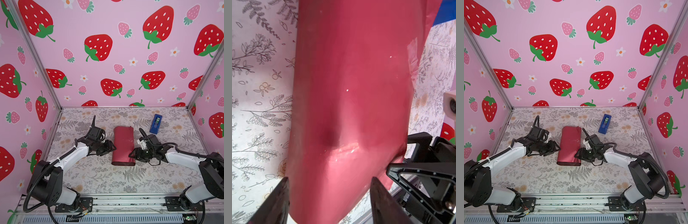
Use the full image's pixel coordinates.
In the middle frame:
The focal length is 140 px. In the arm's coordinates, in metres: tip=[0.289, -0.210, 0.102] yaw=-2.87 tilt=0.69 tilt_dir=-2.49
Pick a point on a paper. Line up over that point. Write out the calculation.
Paper: at (353, 79)
Where the gripper would land: (280, 134)
Offset right in the image: about 0.035 m
Offset up in the image: about 0.062 m
Image right, in the arm's axes = (cos(yaw), sin(yaw)) = (cos(-2.87), sin(-2.87)) = (-0.963, -0.268)
Image up, in the arm's axes = (-sin(yaw), cos(yaw)) = (0.268, -0.963)
Move = offset right * image right + offset up * image up = 0.035 * (-0.963, -0.268) + 0.062 * (0.268, -0.963) = (-0.017, -0.069) m
Target = tip + move = (0.289, -0.210) + (-0.017, -0.069) = (0.272, -0.279) m
Length of the move = sqrt((-0.017)^2 + (-0.069)^2) = 0.071 m
Lined up to begin with (within 0.02 m)? 0.071 >= 0.02, so no
